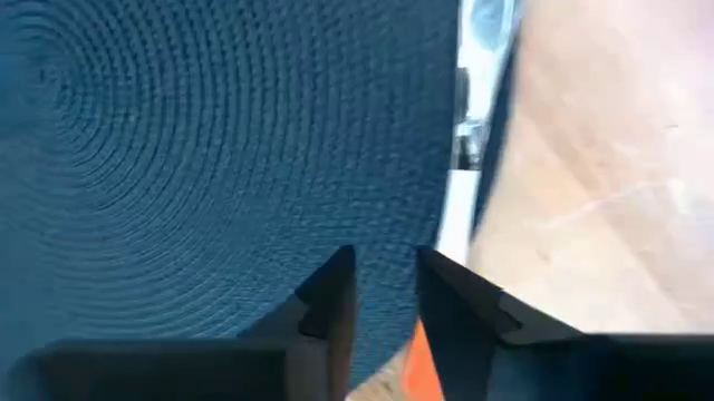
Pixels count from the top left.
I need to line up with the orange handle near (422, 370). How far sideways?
Right: 1.9 centimetres.
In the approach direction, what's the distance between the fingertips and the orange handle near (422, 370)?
2.5 centimetres.
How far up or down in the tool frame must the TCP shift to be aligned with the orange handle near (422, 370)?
Down: 6.8 centimetres.
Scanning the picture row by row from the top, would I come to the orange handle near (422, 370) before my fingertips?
No.
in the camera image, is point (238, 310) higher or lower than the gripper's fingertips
Lower.
